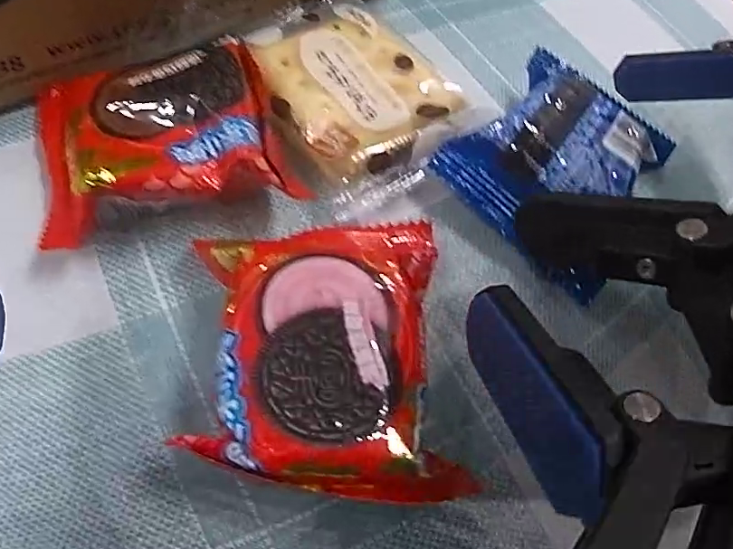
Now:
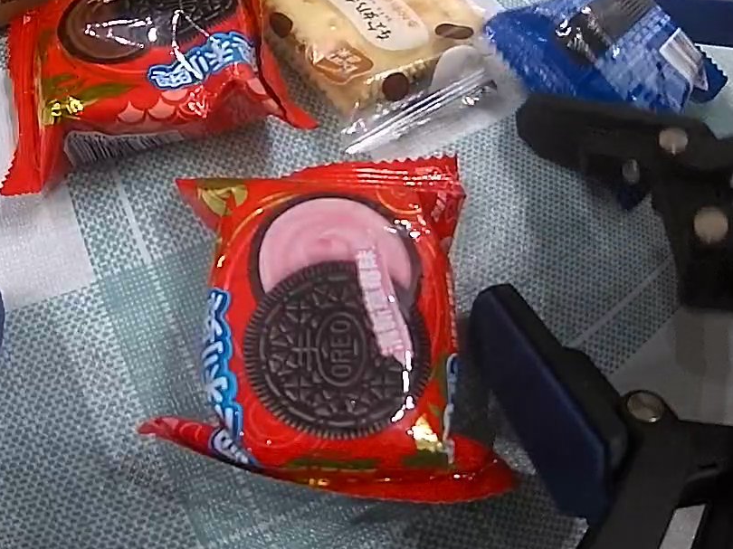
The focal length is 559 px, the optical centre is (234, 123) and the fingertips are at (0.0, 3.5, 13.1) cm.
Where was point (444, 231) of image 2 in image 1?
[418, 284]
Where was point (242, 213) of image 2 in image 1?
[248, 269]
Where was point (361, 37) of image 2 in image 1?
[350, 118]
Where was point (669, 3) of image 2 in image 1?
[653, 68]
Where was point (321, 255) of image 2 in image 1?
[315, 303]
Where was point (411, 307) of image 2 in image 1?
[387, 345]
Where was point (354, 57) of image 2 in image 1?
[343, 136]
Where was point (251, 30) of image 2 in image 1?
[256, 113]
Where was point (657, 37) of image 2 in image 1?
[599, 130]
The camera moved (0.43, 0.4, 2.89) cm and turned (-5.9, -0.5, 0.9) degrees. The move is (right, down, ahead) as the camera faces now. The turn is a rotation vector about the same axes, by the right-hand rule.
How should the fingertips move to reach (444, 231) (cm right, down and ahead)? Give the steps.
In image 1: (418, 284)
Lens distortion: noticeable, but triangulation still works here
Corrected for the turn = (418, 284) rotated by (5.9, 0.5, -0.9) degrees = (421, 221)
Parallax in x = 421 - 444 = -23 px
Pixels from centre = 421 - 234 = 187 px
Depth = (focal length * move right - pixels from centre * move ahead) / parallax = (559 * 0.43 - 187 * 2.89) / (-23) = (240.37 - 540.43) / (-23) = -300.06 / (-23) = 13.0 cm
Right of the camera ~ 5.2 cm
Down from the camera ~ 2.7 cm
From the fingertips = (right, down, depth) - fingertips = (5.2, 2.7, 13.0) - (0.0, 3.5, 13.1) = (5.2, -0.8, -0.1) cm
Between the fingers? no
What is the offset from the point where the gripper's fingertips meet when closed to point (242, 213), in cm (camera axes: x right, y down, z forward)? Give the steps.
In image 1: (248, 269)
Lens distortion: too large to triangulate
Depth by eye ~ 12.9 cm
Right of the camera = (x - centre x) * depth / focal length = (242 - 234) * 12.9 / 559 = 0.2 cm
Down from the camera = (y - centre y) * depth / focal length = (213 - 123) * 12.9 / 559 = 2.1 cm
From the fingertips = (right, down, depth) - fingertips = (0.2, 2.1, 12.9) - (0.0, 3.5, 13.1) = (0.2, -1.4, -0.2) cm
Between the fingers? maybe
